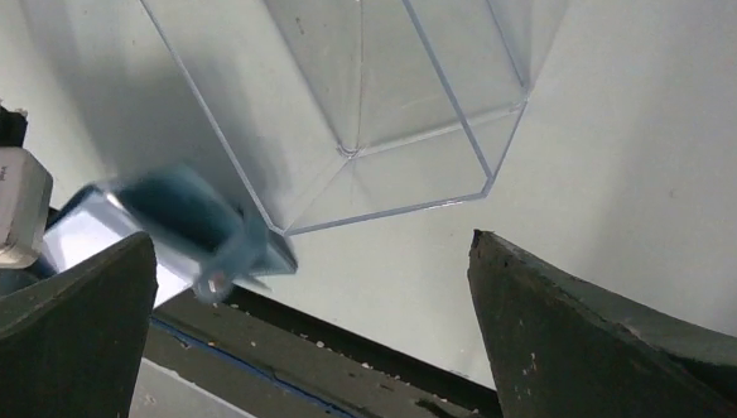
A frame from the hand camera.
The distance from the camera to the surface at (632,323) is 9 cm.
The distance between the lens and the surface at (314,65) is 24 cm.
Comparing how far the surface at (312,275) and the surface at (533,389) are from the camera, the farther is the surface at (312,275).
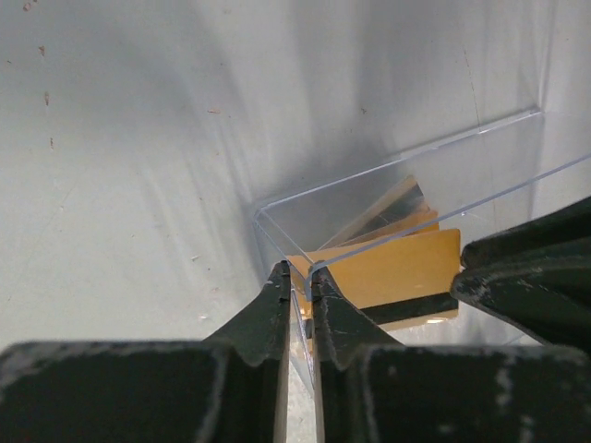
The distance from the camera to the surface at (573,158) is 27 cm.
The distance between the lens and the surface at (263,17) is 15 cm.
Comparing how far the surface at (539,291) and the surface at (338,378) are from the camera, the farther is the surface at (539,291).
